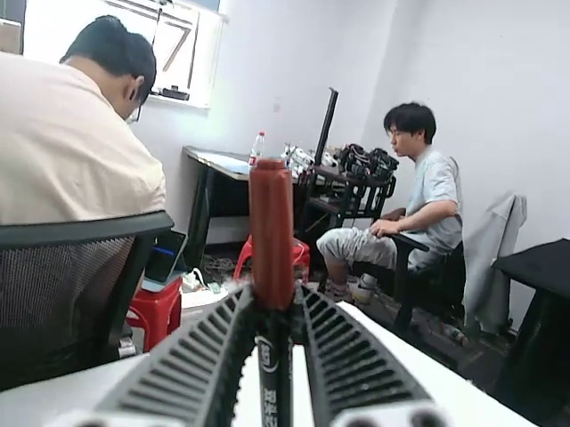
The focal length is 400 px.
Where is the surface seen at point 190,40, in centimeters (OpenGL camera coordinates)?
(-56.7, 104.2, -240.1)

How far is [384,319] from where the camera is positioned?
2.286m

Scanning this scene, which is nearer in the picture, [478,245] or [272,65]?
[478,245]

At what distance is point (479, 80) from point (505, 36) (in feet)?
0.945

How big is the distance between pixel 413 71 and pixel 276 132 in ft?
3.611

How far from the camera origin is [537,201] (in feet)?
7.915

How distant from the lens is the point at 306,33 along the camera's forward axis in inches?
114.21

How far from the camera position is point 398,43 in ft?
9.970

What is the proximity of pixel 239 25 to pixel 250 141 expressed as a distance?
2.485 ft

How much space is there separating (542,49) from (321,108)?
1.487 m

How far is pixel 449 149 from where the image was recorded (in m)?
2.794

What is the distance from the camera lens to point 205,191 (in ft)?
8.499

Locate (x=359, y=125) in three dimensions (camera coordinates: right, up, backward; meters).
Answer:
(0.591, 0.722, -3.230)

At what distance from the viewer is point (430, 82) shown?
2877 mm

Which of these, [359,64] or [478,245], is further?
[359,64]

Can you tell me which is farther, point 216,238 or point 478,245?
point 216,238

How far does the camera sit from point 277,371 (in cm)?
12.7

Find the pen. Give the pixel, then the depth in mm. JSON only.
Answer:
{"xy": [272, 231], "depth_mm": 117}
